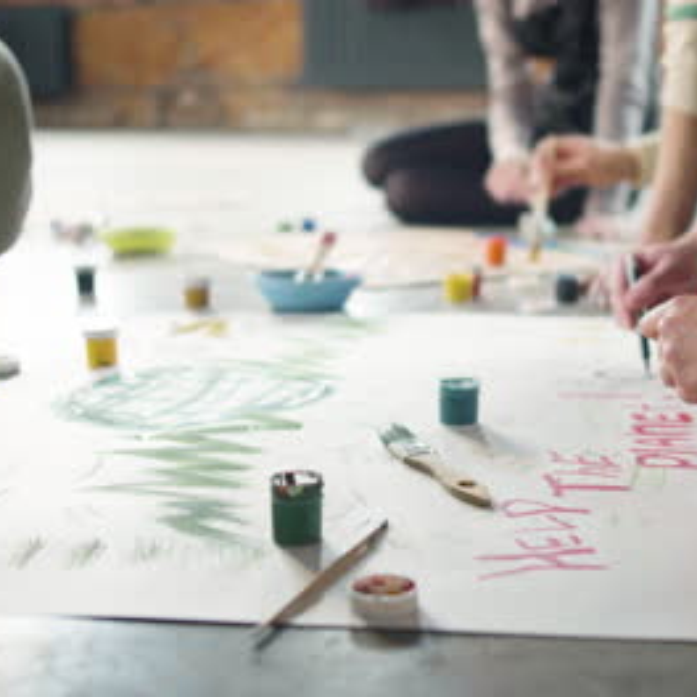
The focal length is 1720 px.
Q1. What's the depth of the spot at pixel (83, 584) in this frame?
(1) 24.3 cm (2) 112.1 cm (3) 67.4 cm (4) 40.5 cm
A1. (2)

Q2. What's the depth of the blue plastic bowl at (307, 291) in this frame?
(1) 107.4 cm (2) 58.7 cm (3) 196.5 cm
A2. (3)

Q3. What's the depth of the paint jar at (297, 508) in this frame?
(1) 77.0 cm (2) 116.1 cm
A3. (2)

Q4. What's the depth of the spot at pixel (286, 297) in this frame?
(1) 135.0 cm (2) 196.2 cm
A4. (2)

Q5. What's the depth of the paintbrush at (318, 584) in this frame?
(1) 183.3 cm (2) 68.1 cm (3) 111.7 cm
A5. (3)

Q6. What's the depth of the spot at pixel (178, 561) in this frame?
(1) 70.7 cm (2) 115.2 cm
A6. (2)

